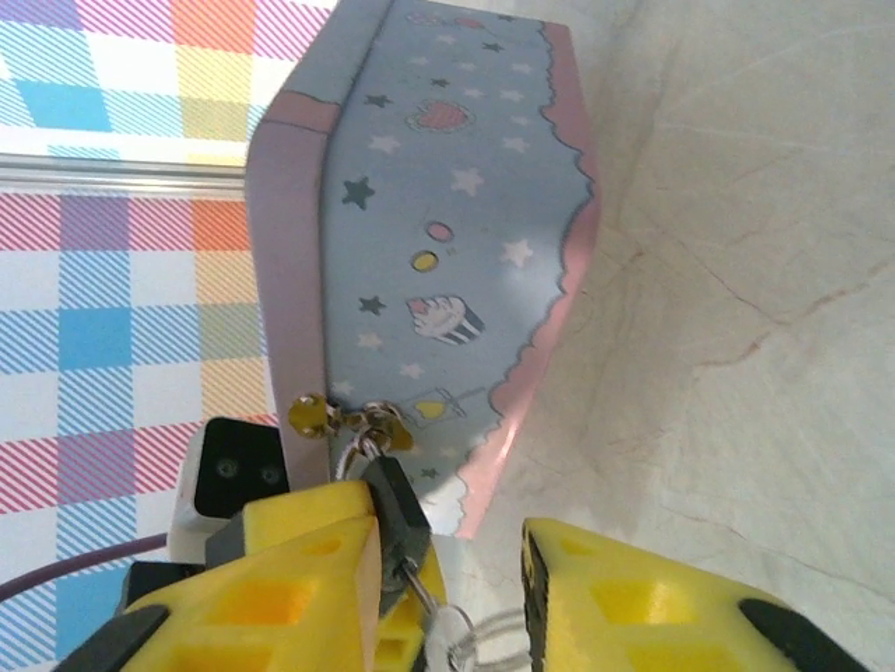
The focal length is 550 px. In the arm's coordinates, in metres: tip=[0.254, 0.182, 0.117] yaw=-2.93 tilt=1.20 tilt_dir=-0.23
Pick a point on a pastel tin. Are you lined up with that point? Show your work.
Pastel tin: at (448, 210)
Spot straight below the gripper: (853, 467)
Error right in the image ≈ -0.025 m
Error up in the image ≈ 0.061 m
Image right, in the arm's axes = (cos(yaw), sin(yaw)) = (cos(-2.93), sin(-2.93)) = (-0.978, -0.210)
Image up, in the arm's axes = (-sin(yaw), cos(yaw)) = (0.210, -0.978)
Move = error right * image right + error up * image up = -0.025 * (-0.978, -0.210) + 0.061 * (0.210, -0.978) = (0.037, -0.054) m
New position = tip + move = (0.254, 0.182) + (0.037, -0.054) = (0.291, 0.128) m
Distance to move = sqrt(0.037^2 + (-0.054)^2) = 0.065 m
Lined up (within 0.02 m)? 0.065 >= 0.02, so no
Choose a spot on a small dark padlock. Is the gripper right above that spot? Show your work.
Small dark padlock: at (396, 521)
Spot straight below the gripper: (853, 467)
Error right in the image ≈ -0.045 m
Error up in the image ≈ -0.013 m
Image right, in the arm's axes = (cos(yaw), sin(yaw)) = (cos(-2.93), sin(-2.93)) = (-0.978, -0.210)
Image up, in the arm's axes = (-sin(yaw), cos(yaw)) = (0.210, -0.978)
Move = error right * image right + error up * image up = -0.045 * (-0.978, -0.210) + (-0.013) * (0.210, -0.978) = (0.041, 0.022) m
New position = tip + move = (0.254, 0.182) + (0.041, 0.022) = (0.295, 0.204) m
Distance to move = sqrt(0.041^2 + 0.022^2) = 0.047 m
Lined up (within 0.02 m)? 0.047 >= 0.02, so no
